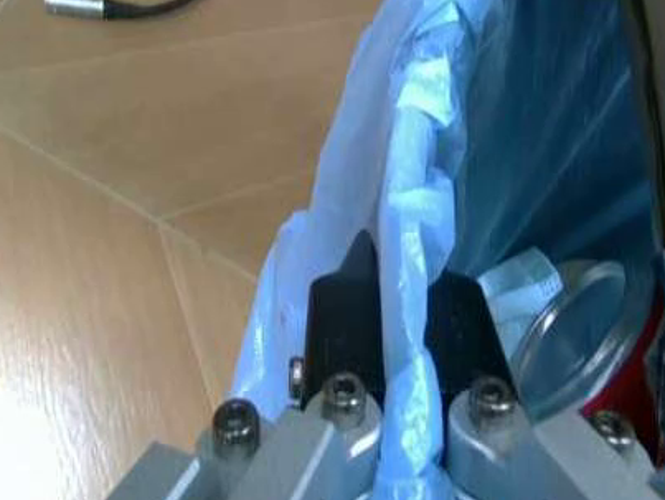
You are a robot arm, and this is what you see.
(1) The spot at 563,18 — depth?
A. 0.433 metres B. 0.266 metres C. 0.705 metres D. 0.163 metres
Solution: D.
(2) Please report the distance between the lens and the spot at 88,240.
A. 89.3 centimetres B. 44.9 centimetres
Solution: B.
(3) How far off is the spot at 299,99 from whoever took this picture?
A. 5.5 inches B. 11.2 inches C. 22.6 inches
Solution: C.
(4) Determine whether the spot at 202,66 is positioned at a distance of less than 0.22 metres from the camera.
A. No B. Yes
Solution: A.
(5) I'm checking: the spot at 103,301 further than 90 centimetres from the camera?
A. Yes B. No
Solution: B.
